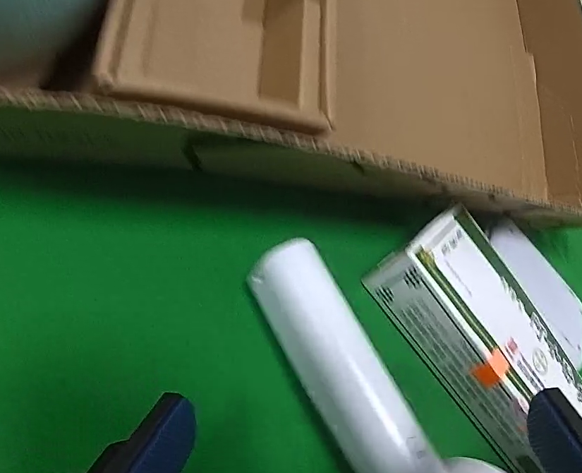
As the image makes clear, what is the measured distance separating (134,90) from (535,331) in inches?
7.77

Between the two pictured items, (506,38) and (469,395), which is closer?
(469,395)

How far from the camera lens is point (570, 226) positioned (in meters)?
0.278

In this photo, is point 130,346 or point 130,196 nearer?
point 130,346

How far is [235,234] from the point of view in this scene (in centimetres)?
18.1

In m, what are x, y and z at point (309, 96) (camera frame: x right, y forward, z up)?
(0.005, 0.148, 0.049)

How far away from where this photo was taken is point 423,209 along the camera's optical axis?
0.786 ft

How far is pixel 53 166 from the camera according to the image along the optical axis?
0.514ft

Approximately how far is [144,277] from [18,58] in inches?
3.71

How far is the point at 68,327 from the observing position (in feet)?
0.440

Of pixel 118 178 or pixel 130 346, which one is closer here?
pixel 130 346

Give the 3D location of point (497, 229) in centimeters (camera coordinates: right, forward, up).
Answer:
(12.1, 23.7, 0.6)

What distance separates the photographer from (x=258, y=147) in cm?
14.6

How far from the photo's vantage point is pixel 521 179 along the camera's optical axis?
299 mm

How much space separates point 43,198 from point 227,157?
0.075 meters

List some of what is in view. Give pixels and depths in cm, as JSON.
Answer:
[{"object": "dryer", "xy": [332, 346], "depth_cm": 14.7}, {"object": "cardboard box", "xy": [77, 128], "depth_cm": 12.4}]

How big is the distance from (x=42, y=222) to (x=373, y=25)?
0.213 meters

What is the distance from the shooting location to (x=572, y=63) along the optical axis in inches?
11.75
